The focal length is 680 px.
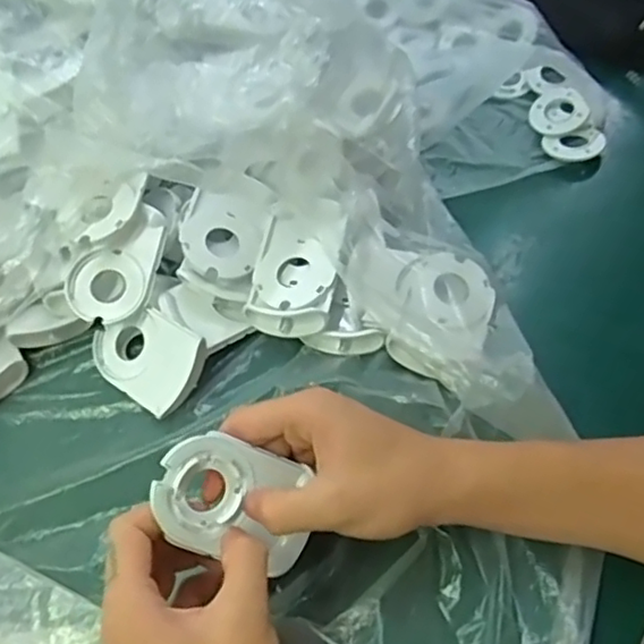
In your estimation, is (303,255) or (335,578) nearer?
(335,578)

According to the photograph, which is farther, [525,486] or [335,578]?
[335,578]

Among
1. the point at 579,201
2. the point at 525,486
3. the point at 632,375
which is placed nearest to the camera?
the point at 525,486

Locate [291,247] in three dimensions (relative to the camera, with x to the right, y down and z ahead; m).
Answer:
(-0.020, -0.050, 0.456)

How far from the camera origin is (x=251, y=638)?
28.3 cm

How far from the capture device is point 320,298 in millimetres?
430

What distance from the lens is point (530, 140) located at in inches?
20.67

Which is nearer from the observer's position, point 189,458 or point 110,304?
point 189,458

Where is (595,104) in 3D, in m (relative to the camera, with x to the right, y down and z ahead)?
(0.207, -0.164, 0.510)

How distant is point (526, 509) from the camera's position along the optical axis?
32.4cm

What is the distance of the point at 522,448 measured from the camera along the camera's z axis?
0.34 metres

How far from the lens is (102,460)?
415mm

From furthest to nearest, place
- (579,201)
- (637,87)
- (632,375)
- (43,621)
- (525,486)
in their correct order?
(637,87) > (579,201) > (632,375) > (43,621) > (525,486)

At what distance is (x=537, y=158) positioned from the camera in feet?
1.68

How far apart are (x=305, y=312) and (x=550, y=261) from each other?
6.94 inches

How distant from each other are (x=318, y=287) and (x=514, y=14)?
326 millimetres

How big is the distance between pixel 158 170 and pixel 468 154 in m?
0.27

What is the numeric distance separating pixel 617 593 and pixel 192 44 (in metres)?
0.45

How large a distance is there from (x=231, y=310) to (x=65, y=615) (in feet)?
0.69

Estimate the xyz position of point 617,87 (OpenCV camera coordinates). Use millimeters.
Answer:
(243, -192, 555)

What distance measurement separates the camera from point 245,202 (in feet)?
1.57

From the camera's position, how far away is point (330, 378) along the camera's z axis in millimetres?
413

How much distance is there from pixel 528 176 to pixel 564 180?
0.086ft
